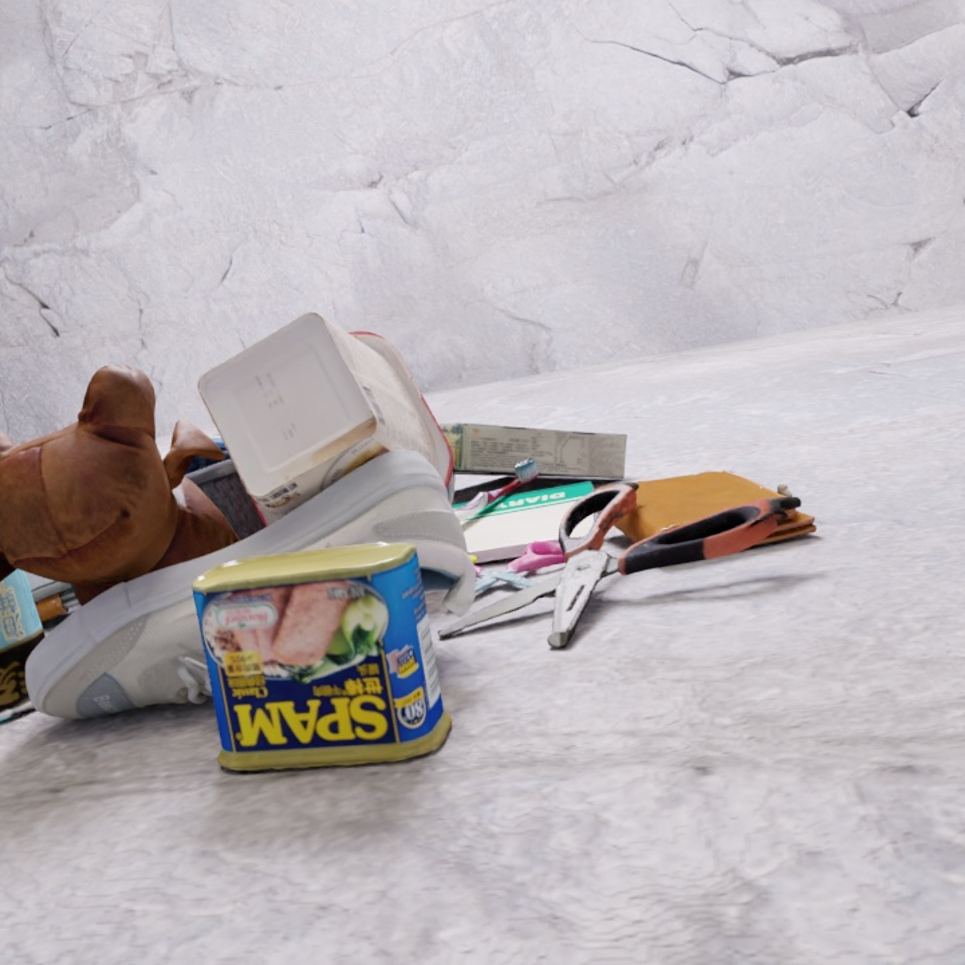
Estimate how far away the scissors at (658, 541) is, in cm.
71.5
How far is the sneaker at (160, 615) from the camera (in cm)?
62.9
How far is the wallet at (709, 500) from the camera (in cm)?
81.6
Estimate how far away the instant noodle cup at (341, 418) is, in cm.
67.4
